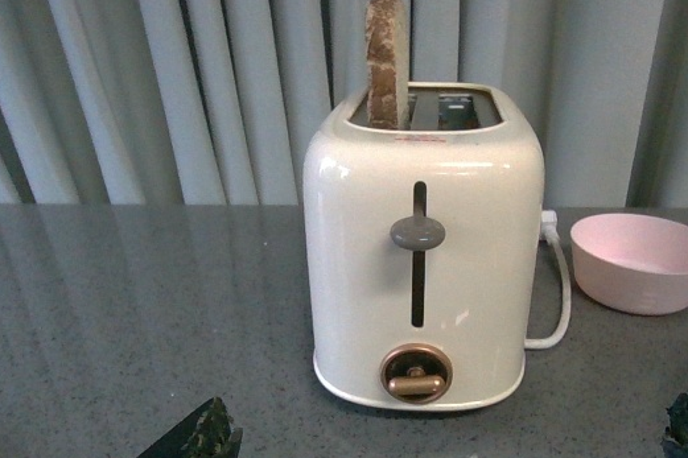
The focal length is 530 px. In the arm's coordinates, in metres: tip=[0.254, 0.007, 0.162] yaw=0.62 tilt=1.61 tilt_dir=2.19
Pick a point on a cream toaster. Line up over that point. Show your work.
Cream toaster: at (424, 213)
Where the gripper would land: below the image
Offset right in the image ≈ 0.005 m
Offset up in the image ≈ 0.154 m
Image right, in the arm's axes = (cos(yaw), sin(yaw)) = (cos(0.62), sin(0.62)) = (0.814, 0.581)
Image up, in the arm's axes = (-sin(yaw), cos(yaw)) = (-0.581, 0.814)
Move = offset right × image right + offset up × image up = 0.005 × (0.814, 0.581) + 0.154 × (-0.581, 0.814) = (-0.085, 0.128) m
Target = tip + move = (0.254, 0.007) + (-0.085, 0.128) = (0.169, 0.135) m
Length of the move = √((-0.085)² + 0.128²) = 0.154 m
Lined up to begin with (within 0.02 m)? 0.154 ≥ 0.02, so no
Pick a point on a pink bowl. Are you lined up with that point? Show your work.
Pink bowl: at (662, 259)
Where the gripper would land: below the image
Offset right in the image ≈ 0.233 m
Offset up in the image ≈ 0.346 m
Image right, in the arm's axes = (cos(yaw), sin(yaw)) = (cos(0.62), sin(0.62)) = (0.814, 0.581)
Image up, in the arm's axes = (-sin(yaw), cos(yaw)) = (-0.581, 0.814)
Move = offset right × image right + offset up × image up = 0.233 × (0.814, 0.581) + 0.346 × (-0.581, 0.814) = (-0.011, 0.417) m
Target = tip + move = (0.254, 0.007) + (-0.011, 0.417) = (0.243, 0.424) m
Length of the move = √((-0.011)² + 0.417²) = 0.417 m
Lined up (within 0.02 m)? 0.417 ≥ 0.02, so no
